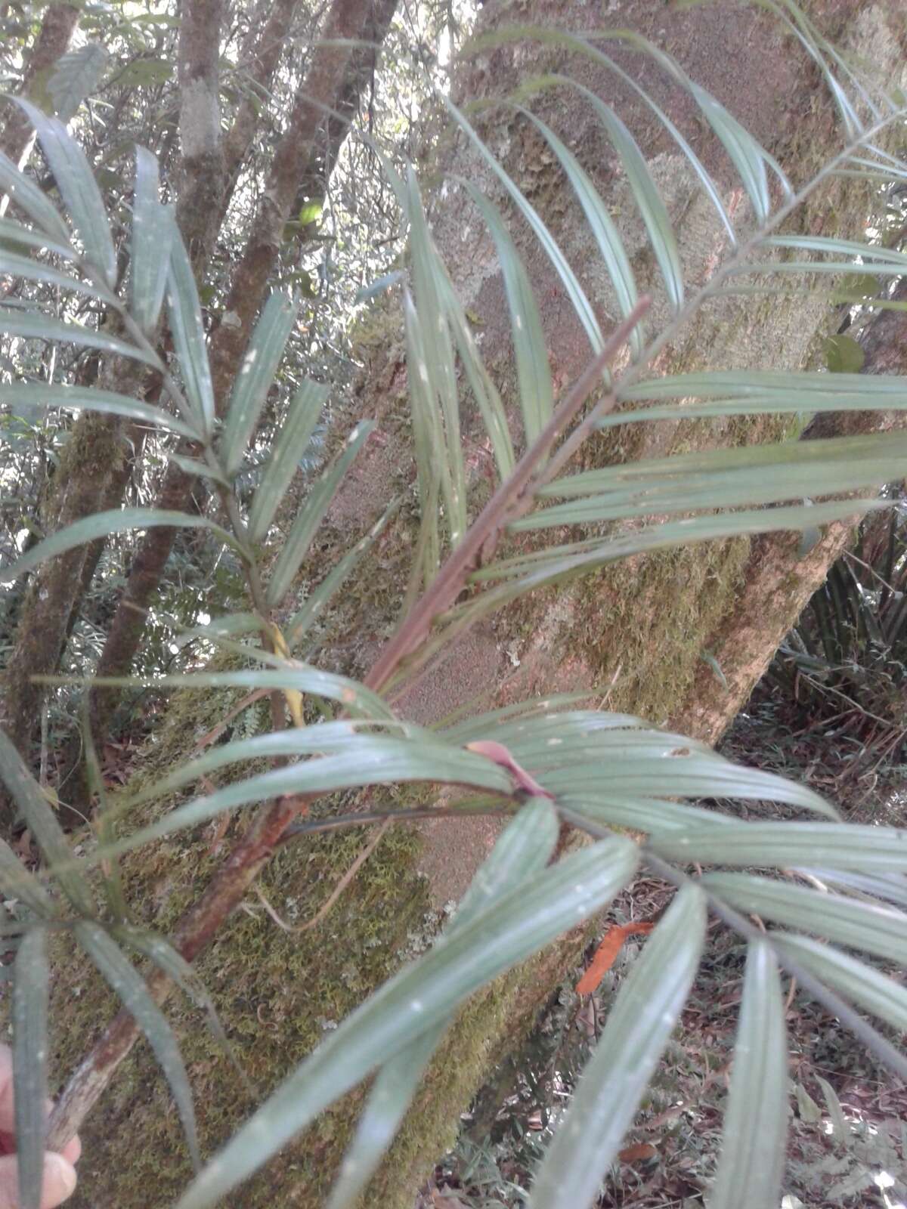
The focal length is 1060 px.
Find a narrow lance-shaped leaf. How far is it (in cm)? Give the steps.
Position in the image: (328, 781)
Opposite edges: (88, 858), (499, 767)
Size in pixels = sqrt((499 - 88)^2 + (858 - 767)^2) = 421 px
Physical size ≈ 15.2 cm
Depth = focal length * physical size / size in pixels = 1060 * 15.2 / 421 = 38.3 cm
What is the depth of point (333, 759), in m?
0.382
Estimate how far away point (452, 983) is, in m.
0.339
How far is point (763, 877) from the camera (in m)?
0.396
